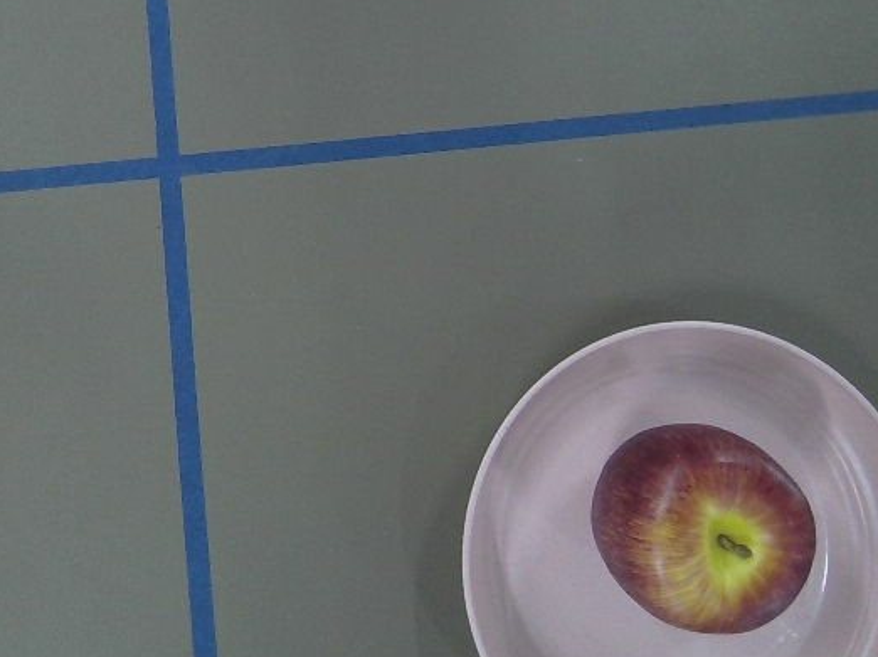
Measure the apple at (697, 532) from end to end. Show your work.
Actual size ≈ 7.5 cm
Edge pixels: (632, 598), (771, 459)
Size in the image = √((771 - 632)² + (598 - 459)²) = 197 px
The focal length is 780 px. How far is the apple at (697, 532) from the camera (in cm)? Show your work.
Distance = focal length × actual size / size in the image = 780 × 7.5 / 197 = 29.7 cm
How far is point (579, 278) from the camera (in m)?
0.373
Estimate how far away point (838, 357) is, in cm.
37.1
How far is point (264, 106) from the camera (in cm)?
37.9
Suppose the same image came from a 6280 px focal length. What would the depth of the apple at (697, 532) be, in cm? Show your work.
Distance = focal length × actual size / size in the image = 6280 × 7.5 / 197 = 239.1 cm
